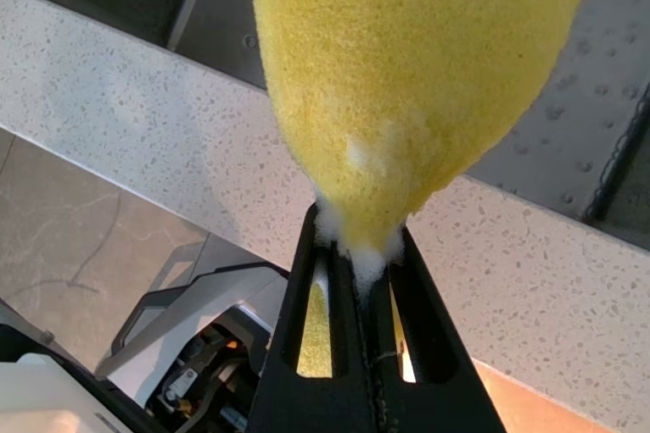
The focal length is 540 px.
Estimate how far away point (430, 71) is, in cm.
8.8
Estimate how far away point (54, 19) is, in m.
0.411
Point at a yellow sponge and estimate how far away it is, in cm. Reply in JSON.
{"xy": [413, 18], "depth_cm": 8.6}
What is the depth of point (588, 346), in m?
0.315
